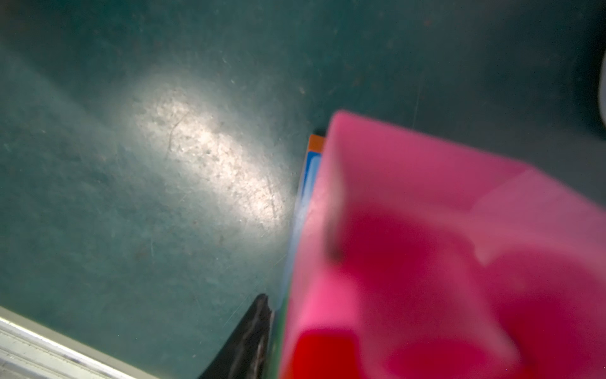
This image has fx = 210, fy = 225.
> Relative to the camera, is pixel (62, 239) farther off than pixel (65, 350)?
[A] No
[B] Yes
A
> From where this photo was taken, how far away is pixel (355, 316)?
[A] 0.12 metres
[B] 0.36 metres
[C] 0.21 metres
A
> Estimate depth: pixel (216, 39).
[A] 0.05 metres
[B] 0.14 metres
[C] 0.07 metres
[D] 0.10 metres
D
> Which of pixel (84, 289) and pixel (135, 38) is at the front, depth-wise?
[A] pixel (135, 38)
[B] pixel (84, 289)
A
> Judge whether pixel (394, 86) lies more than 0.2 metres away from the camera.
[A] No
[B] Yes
A
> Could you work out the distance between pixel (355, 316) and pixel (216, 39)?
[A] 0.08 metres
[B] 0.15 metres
B
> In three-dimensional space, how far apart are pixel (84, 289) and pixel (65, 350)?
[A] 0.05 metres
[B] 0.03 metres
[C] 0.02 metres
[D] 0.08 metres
D
